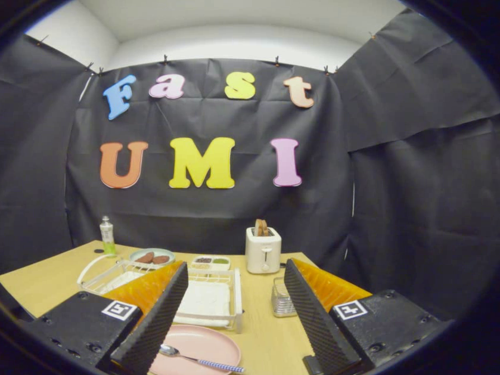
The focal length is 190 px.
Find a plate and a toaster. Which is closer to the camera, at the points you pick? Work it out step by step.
Plate: pixel (157, 251), depth ≈ 81.7 cm
Toaster: pixel (263, 245), depth ≈ 64.2 cm
Comparison: 64.2 < 81.7
Closer: toaster
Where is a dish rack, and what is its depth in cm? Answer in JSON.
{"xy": [126, 270], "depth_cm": 52.3}
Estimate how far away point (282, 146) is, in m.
1.034
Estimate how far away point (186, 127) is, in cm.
99.0
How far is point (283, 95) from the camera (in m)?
1.060
